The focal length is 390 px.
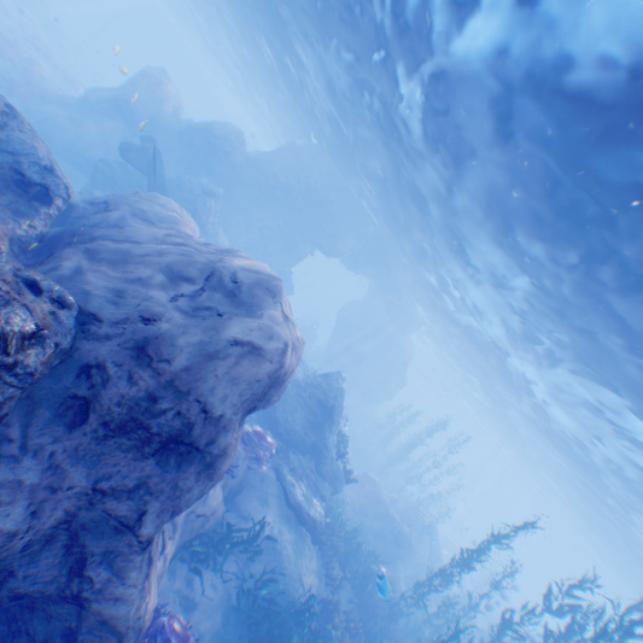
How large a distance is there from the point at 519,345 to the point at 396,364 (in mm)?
19224

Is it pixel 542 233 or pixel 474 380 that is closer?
pixel 542 233

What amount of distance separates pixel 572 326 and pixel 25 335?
52.3ft

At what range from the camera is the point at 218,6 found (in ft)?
88.0

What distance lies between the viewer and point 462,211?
15.6 meters

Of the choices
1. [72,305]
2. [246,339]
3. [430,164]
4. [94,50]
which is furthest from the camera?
[94,50]

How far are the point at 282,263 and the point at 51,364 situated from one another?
88.5 ft

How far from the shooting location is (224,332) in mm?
5777

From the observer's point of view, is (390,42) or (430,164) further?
(430,164)

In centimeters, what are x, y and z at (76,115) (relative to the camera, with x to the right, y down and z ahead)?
(-1463, -1233, 2241)

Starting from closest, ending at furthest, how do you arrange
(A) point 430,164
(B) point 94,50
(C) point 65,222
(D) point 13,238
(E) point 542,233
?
(D) point 13,238 < (C) point 65,222 < (E) point 542,233 < (A) point 430,164 < (B) point 94,50

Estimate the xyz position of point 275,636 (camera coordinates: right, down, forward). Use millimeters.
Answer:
(-1177, 7959, 9989)

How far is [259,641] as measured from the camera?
9826mm

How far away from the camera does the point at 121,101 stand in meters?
23.2

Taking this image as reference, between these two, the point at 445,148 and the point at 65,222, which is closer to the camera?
the point at 65,222

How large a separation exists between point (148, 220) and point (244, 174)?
18621 millimetres

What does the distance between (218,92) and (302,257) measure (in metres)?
49.1

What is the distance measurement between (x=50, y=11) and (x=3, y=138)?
4783 centimetres

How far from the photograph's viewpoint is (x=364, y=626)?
1297 centimetres

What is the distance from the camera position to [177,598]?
912cm

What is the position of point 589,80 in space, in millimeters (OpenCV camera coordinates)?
(5068, -4586, 7290)

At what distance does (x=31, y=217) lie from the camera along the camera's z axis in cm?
689

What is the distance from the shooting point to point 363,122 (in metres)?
18.2
